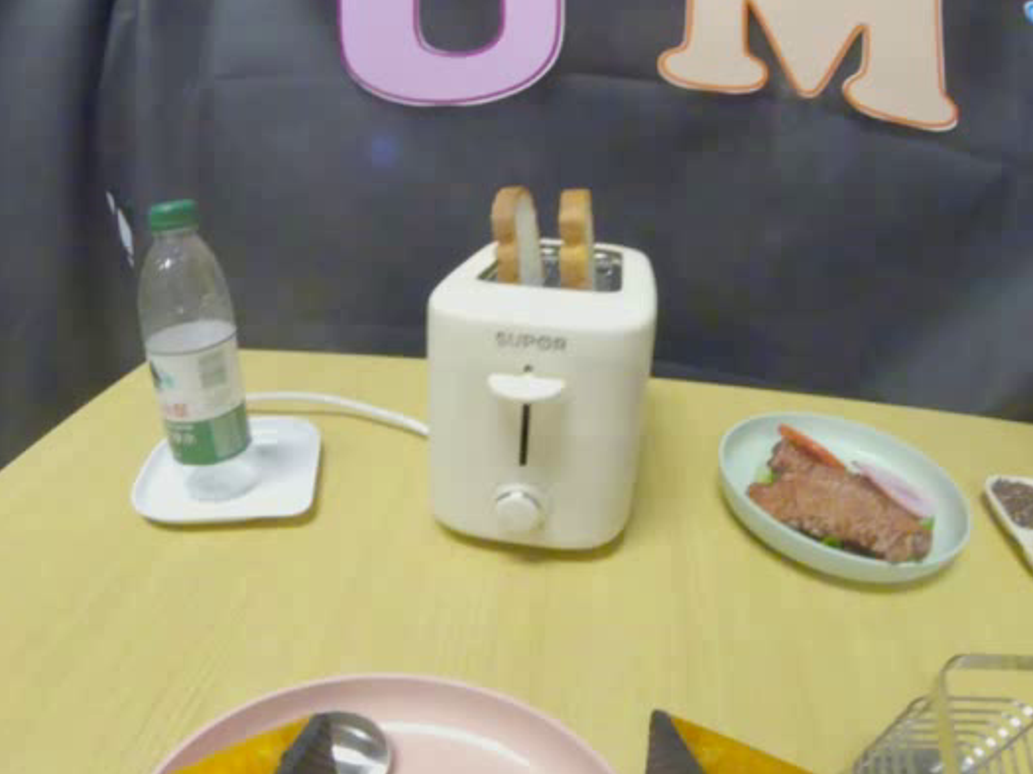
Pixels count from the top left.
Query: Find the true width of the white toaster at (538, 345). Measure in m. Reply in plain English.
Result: Width-wise, the white toaster at (538, 345) comes in at 0.117 meters.
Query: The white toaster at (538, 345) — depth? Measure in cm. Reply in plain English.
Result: The white toaster at (538, 345) sits 32.3 centimeters from the camera.
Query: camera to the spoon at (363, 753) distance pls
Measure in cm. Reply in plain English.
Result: The spoon at (363, 753) sits 25.6 centimeters from the camera.
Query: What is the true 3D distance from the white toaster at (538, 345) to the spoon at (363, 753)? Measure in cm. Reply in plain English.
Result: A string stretched from the white toaster at (538, 345) to the spoon at (363, 753) would measure 24.0 centimeters.
